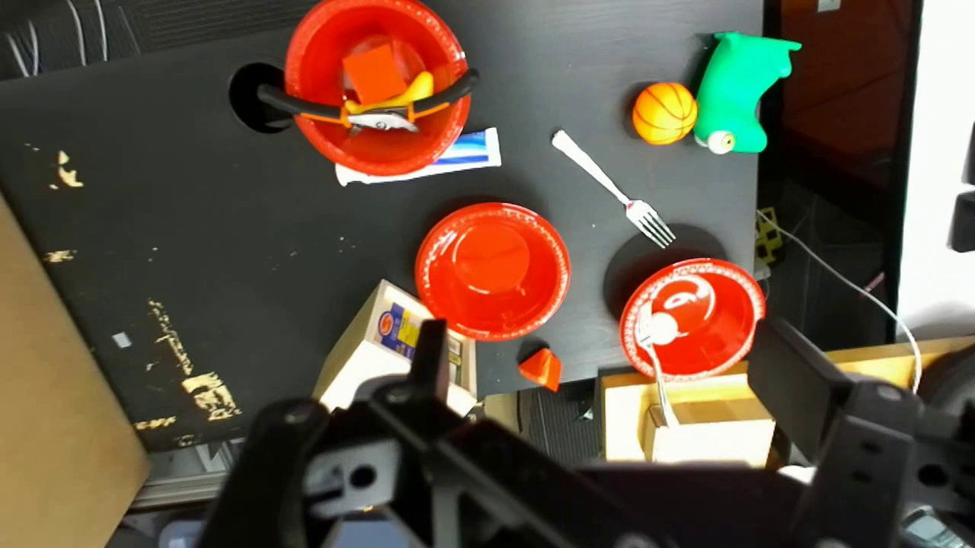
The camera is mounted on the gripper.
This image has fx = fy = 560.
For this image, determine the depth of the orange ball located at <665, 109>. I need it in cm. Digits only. 55.6
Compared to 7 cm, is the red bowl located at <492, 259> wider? yes
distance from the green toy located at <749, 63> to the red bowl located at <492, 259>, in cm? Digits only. 34.2
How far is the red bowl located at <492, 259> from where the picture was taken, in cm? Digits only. 68.4
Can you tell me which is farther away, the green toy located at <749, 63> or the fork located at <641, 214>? fork
